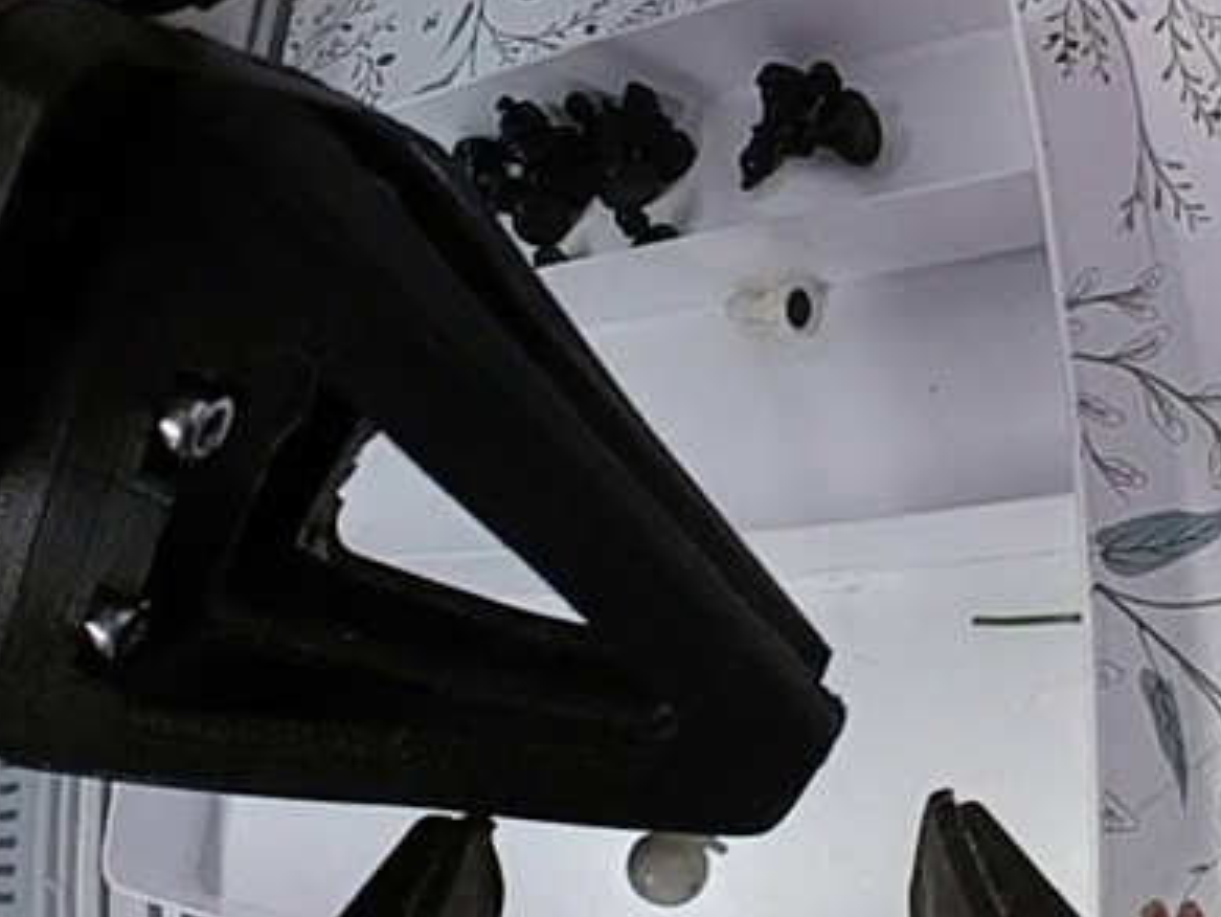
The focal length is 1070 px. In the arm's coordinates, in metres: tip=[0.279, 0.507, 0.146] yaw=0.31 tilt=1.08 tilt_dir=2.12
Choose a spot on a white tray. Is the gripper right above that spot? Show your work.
White tray: pixel (889, 456)
Going straight down, the gripper lands at: (697, 858)
Error right in the image ~ -0.008 m, ignoring height (the point only appears right of the landing spot because of the viewpoint)
Error up in the image ~ 0.102 m
Image right, in the arm's axes = (cos(yaw), sin(yaw)) = (cos(0.31), sin(0.31)) = (0.952, 0.305)
Image up, in the arm's axes = (-sin(yaw), cos(yaw)) = (-0.305, 0.952)
Move = error right * image right + error up * image up = -0.008 * (0.952, 0.305) + 0.102 * (-0.305, 0.952) = (-0.039, 0.095) m
Target = tip + move = (0.279, 0.507) + (-0.039, 0.095) = (0.240, 0.602) m
Distance to move = sqrt((-0.039)**2 + 0.095**2) = 0.103 m
Lined up (within 0.02 m)? 0.103 >= 0.02, so no
